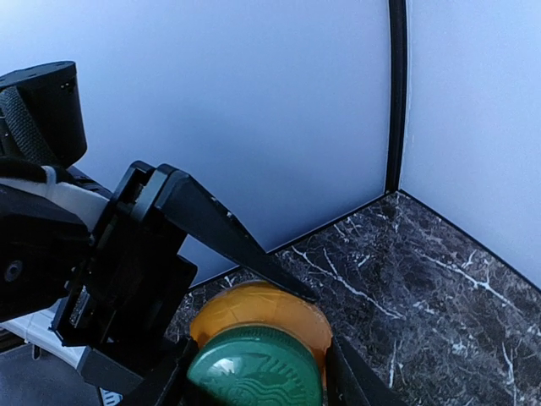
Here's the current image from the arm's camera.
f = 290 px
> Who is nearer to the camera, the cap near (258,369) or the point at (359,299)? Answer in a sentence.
That would be the cap near (258,369).
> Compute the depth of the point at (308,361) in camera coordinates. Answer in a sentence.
I'd estimate 2.8 inches.
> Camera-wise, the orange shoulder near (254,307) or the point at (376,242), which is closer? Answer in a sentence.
I'd say the orange shoulder near (254,307).
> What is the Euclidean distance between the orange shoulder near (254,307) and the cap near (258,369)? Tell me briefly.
Approximately 1.3 inches.
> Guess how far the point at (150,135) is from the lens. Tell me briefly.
Maybe 17.3 inches.
